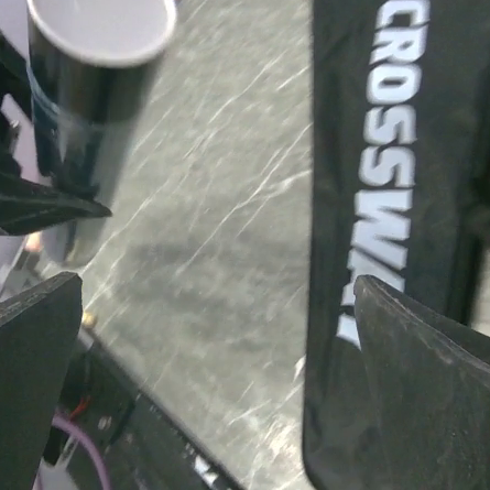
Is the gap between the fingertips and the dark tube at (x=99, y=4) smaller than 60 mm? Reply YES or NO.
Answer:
NO
